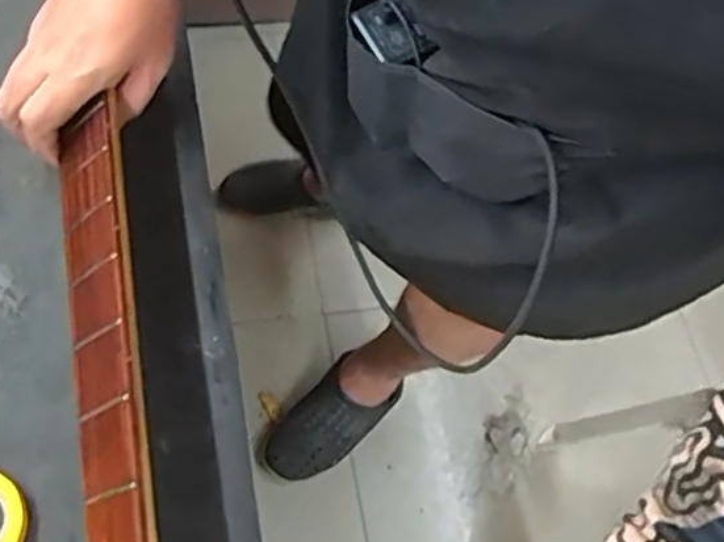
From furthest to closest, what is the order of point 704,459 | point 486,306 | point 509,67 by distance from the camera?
point 486,306
point 509,67
point 704,459

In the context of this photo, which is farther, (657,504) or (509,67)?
(509,67)

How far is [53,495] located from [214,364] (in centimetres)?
12.6

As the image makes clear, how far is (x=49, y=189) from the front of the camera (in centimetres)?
53.9

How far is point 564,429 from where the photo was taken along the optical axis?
4.319 feet

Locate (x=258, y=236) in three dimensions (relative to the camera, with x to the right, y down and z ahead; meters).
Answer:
(-0.183, -0.060, 1.347)

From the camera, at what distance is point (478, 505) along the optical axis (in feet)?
4.207

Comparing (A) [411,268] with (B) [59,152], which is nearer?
(B) [59,152]

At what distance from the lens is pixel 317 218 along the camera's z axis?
137.5 cm

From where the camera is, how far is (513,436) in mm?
1315

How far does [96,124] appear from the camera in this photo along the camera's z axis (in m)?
0.475

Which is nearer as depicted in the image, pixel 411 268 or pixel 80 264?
pixel 80 264

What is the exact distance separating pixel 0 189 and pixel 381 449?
33.95 inches

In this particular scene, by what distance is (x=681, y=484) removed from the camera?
1.179 feet

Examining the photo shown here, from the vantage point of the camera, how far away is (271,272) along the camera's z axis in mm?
1334

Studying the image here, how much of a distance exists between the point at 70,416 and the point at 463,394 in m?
0.911

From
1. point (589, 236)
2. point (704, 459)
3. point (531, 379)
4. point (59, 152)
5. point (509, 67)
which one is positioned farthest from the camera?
point (531, 379)

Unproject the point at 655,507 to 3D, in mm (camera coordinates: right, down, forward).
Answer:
(120, 98, 366)

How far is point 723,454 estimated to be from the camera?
35.2 cm

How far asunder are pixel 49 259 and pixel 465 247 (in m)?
0.328

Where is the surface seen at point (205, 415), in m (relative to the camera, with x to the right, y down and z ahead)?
(-0.099, 0.090, 0.487)

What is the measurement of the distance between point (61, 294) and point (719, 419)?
374mm

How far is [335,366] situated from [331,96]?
2.218 ft
